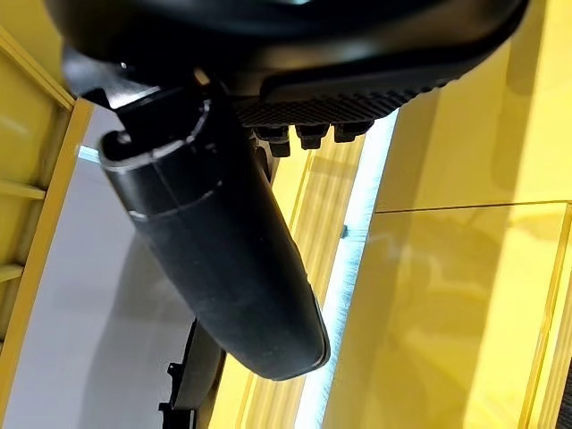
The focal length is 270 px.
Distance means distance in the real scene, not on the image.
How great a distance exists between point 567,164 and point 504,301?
214 mm

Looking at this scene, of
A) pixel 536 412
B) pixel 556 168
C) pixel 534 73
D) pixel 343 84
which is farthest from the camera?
pixel 534 73

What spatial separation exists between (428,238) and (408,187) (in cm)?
15.3

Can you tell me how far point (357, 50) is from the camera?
2.02 inches

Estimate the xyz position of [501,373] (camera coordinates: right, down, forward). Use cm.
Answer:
(30.6, 21.3, 37.8)

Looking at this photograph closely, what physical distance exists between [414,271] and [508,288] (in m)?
0.178

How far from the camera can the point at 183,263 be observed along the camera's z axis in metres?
0.069

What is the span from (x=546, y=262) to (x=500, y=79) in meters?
0.360

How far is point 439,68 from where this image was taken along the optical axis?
5.4cm

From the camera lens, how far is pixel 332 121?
0.253ft

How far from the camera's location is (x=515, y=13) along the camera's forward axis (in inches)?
2.02

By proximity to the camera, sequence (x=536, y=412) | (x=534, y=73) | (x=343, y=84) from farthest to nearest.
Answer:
1. (x=534, y=73)
2. (x=536, y=412)
3. (x=343, y=84)

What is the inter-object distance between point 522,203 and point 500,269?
109 millimetres

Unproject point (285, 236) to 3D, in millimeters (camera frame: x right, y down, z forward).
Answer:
(0, 4, 79)

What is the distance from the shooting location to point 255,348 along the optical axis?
8.7cm

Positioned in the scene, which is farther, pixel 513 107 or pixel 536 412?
pixel 513 107

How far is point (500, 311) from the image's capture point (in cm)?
40.0

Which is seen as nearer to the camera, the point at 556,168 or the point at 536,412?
the point at 536,412

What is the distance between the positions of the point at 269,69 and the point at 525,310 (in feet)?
1.607

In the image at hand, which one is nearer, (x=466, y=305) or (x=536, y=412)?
(x=536, y=412)

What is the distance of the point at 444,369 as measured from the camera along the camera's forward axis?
0.449 m

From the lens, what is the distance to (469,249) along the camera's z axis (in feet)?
1.542

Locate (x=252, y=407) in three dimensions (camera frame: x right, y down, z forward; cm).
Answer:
(-2.9, 16.3, 23.8)
